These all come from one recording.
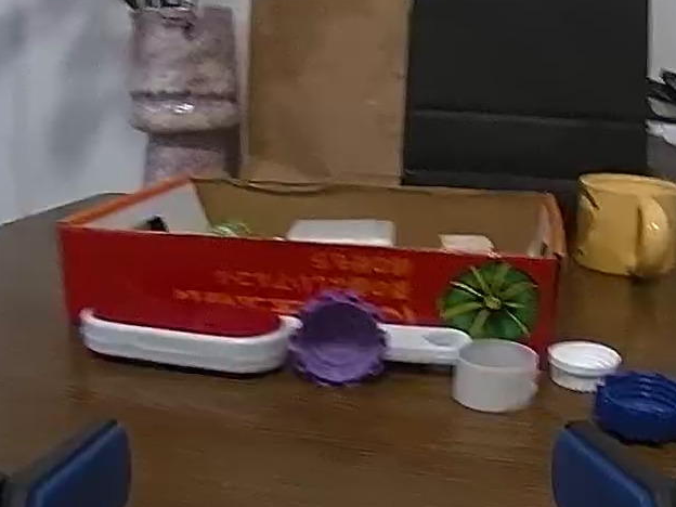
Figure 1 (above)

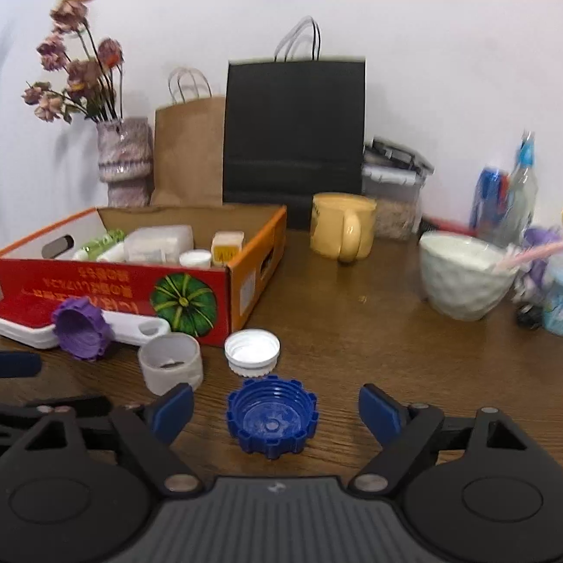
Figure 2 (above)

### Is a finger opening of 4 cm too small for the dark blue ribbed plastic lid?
yes

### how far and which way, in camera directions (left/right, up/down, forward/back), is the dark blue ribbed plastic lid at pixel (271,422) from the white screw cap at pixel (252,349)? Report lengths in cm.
2 right, then 4 down, then 5 back

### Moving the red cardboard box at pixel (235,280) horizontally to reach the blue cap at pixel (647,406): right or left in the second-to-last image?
right

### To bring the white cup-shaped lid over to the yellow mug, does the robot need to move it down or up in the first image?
up

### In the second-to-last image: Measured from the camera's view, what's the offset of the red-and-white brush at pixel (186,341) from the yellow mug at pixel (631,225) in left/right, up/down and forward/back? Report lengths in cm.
34 left, then 7 down, then 21 back

